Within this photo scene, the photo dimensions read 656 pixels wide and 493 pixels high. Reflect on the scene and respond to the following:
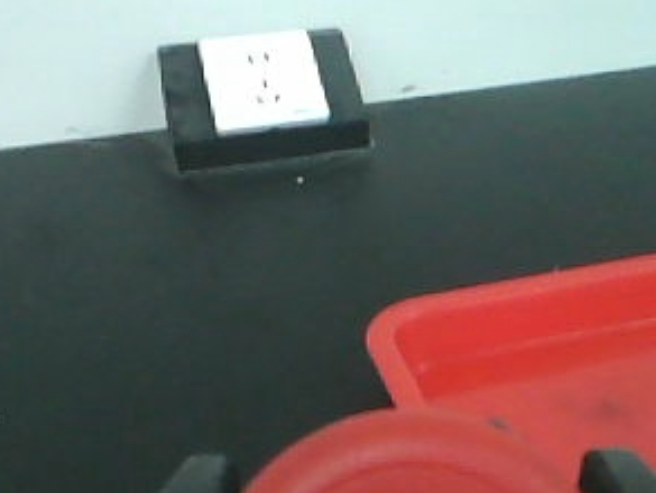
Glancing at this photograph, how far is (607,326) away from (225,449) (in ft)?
0.727

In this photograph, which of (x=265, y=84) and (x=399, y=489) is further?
(x=265, y=84)

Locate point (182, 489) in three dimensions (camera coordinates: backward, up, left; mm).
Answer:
(-107, -23, 14)

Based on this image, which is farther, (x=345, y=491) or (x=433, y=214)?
(x=433, y=214)

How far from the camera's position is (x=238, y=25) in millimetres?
887

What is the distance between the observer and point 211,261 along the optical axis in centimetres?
71.6

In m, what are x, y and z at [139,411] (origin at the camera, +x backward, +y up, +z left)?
(-0.581, -0.085, 0.097)

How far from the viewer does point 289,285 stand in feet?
2.241

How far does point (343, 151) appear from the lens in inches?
33.51

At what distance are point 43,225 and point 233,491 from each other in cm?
69.3

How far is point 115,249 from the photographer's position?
73.6cm

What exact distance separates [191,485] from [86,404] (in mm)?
497

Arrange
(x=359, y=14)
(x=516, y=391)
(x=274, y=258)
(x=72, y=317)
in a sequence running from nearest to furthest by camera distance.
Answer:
(x=516, y=391) < (x=72, y=317) < (x=274, y=258) < (x=359, y=14)

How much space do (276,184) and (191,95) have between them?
10.2 cm

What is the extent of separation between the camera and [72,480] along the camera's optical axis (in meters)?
0.538

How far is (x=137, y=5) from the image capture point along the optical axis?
0.864 m

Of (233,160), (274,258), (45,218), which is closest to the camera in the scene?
(274,258)

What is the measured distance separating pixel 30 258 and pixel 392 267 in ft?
0.775

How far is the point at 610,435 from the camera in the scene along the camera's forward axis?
53.1 cm

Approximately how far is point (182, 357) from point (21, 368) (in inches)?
3.43

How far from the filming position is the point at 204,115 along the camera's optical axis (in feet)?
2.739

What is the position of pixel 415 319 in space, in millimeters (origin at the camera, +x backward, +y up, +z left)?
(-581, -39, -46)

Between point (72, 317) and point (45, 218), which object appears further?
point (45, 218)
